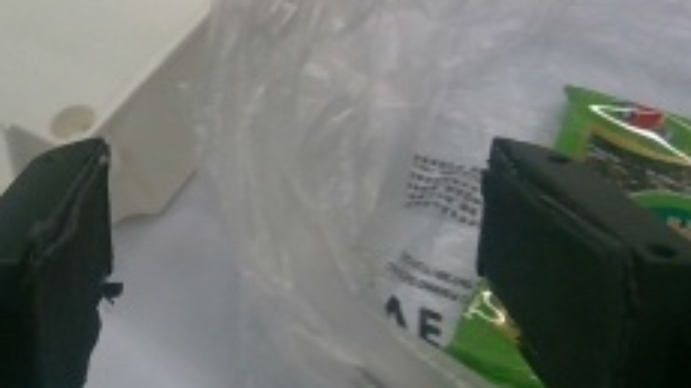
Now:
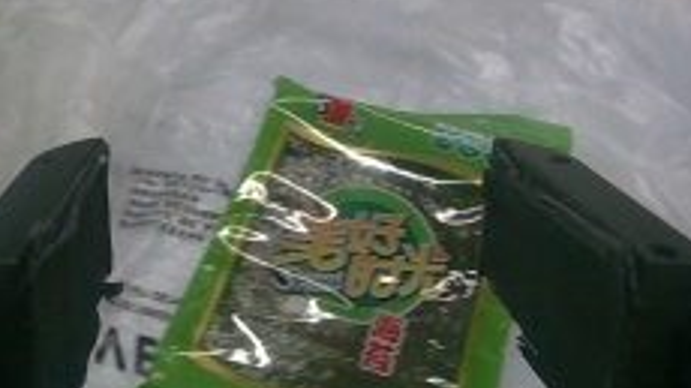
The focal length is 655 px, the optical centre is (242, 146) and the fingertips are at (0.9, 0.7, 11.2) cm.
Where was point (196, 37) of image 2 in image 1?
[474, 41]
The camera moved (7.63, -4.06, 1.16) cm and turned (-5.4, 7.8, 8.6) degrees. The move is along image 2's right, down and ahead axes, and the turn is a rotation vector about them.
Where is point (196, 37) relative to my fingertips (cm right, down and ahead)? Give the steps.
Same point in image 1: (474, 41)
Lens distortion: small
Without the rotation = (474, 41) rotated by (5.4, -7.8, -8.6) degrees = (359, -45)
Shift in x = 359 - 196 = 163 px
Pixels from centre = 359 - 242 = 117 px
Depth = (focal length · move right - pixels from centre · move ahead) / shift = (655 · 7.63 - 117 · 1.16) / 163 = (4997.65 - 135.72) / 163 = 4861.93 / 163 = 29.8 cm
Right of the camera = (x - centre x) · depth / focal length = (196 - 242) · 29.8 / 655 = -2.1 cm
Down from the camera = (y - centre y) · depth / focal length = (37 - 146) · 29.8 / 655 = -5.0 cm
Offset = (right, down, depth) - fingertips = (-2.1, -5.0, 29.8) - (0.9, 0.7, 11.2) = (-3.0, -5.7, 18.6) cm
Between the fingers? no
